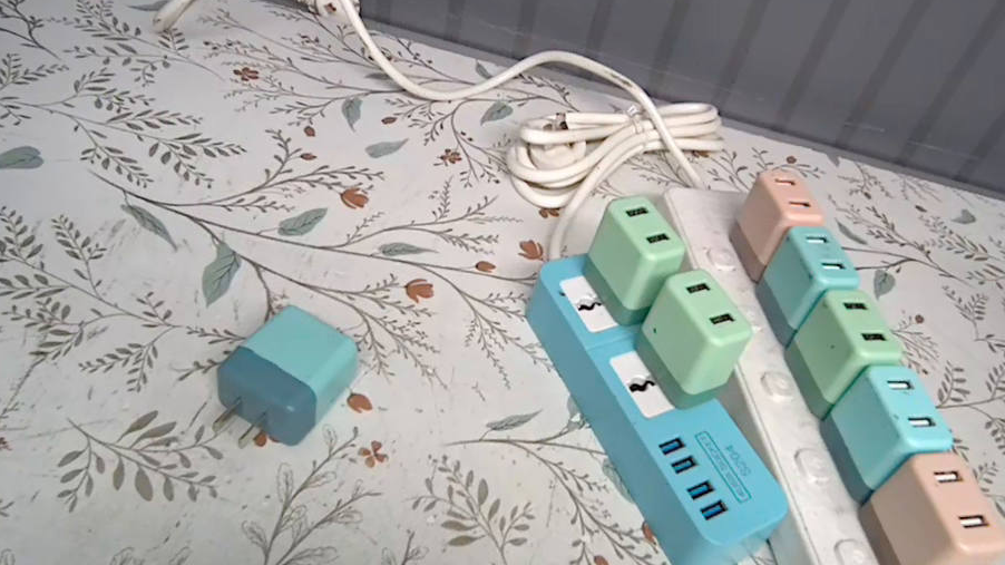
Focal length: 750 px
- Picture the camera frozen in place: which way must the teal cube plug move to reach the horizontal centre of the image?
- Right.
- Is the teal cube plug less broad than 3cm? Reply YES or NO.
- NO.
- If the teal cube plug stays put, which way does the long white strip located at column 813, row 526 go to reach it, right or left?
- Left.
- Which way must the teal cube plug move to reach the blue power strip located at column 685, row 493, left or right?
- Right.
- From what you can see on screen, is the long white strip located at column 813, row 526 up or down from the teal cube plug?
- Down.
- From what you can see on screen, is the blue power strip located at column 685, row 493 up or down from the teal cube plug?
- Down.
